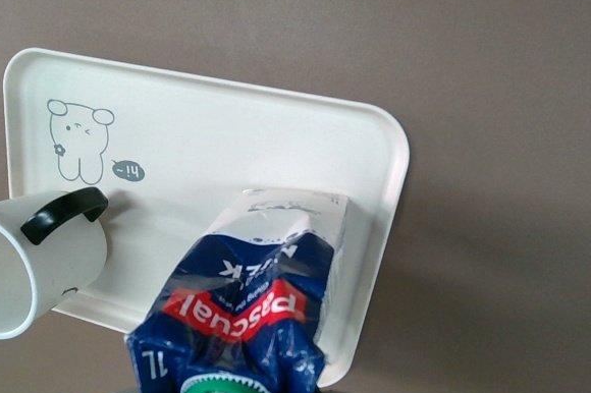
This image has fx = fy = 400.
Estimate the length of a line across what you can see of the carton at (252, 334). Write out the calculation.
True span ≈ 5.4 cm
Edge pixels: (153, 304), (325, 357)
Span in pixels = √((325 - 153)² + (357 - 304)²) = 180 px
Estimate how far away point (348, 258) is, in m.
0.286
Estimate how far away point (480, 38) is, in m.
0.231
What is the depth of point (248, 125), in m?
0.276
